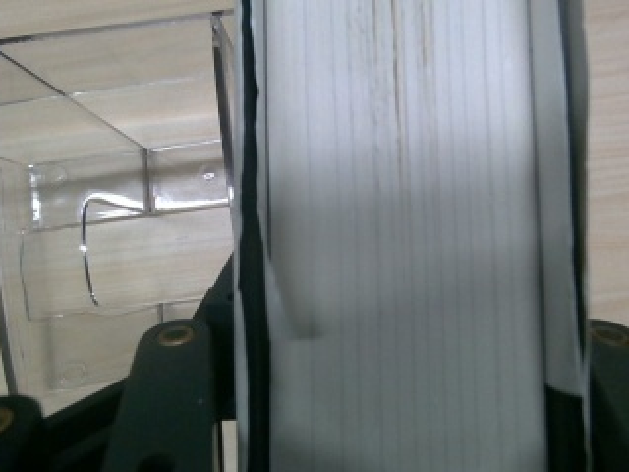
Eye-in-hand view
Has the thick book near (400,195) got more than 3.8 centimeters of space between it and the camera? Yes.
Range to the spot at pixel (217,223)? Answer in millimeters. 262 millimeters or so.
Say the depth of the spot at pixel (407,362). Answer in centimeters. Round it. 6 centimeters from the camera.
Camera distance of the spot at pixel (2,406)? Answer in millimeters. The depth is 62 millimeters.
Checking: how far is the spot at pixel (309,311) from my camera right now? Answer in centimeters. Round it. 6 centimeters, roughly.
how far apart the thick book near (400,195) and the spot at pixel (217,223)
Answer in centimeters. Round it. Looks like 21 centimeters.
